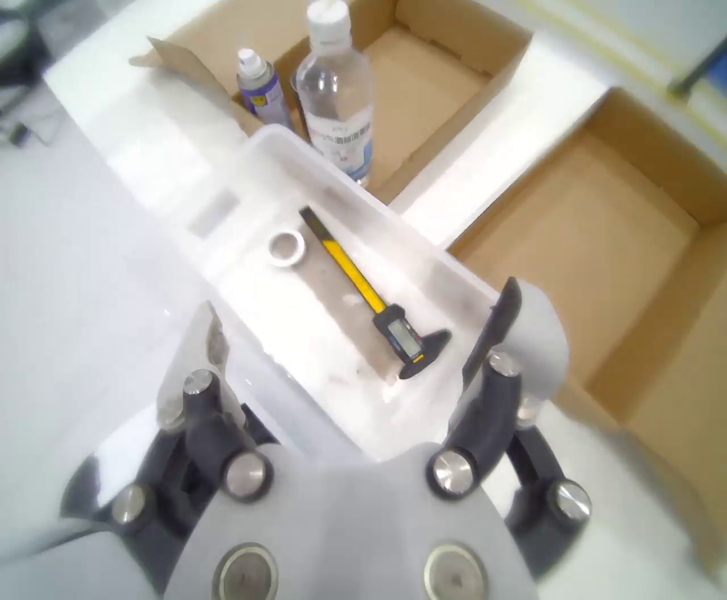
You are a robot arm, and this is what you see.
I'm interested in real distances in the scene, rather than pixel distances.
Query: need distance point (601, 61) to point (530, 79)
Result: 0.131 m.
Query: Can you estimate how far point (205, 360) is from point (315, 373)?
Result: 0.224 m.
Query: dist point (293, 430) to point (448, 382)?
Result: 0.173 m.
Query: camera to point (601, 61) distance pls
Result: 0.373 m.
Query: How far away from the viewer does point (293, 430) sit?
Result: 0.287 m.
Query: Range to point (530, 79)?
Result: 0.373 m.
